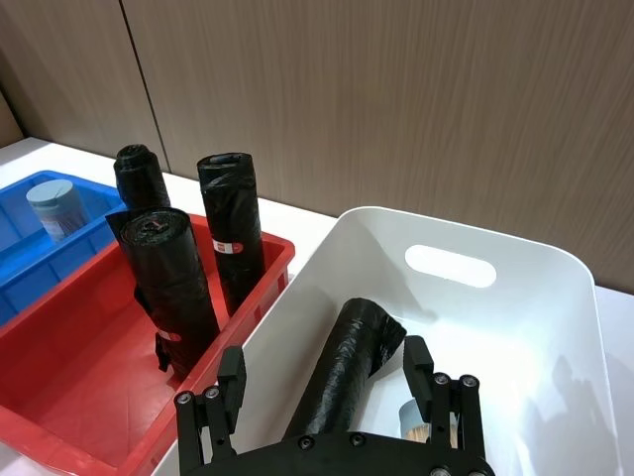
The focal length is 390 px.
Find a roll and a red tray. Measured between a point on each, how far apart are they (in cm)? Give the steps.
Roll: pixel (225, 174), depth ≈ 31.5 cm
Red tray: pixel (86, 409), depth ≈ 32.9 cm
Difference across the image ≈ 23.2 cm
Depth difference = 32.9 - 31.5 = 1.4 cm
Distance = √(difference across the image² + depth difference²) = √(23.2² + 1.4²) = 23.2 cm
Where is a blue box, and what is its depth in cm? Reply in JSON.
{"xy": [34, 263], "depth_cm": 37.5}
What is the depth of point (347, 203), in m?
0.53
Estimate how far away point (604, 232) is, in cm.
39.2
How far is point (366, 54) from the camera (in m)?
0.40
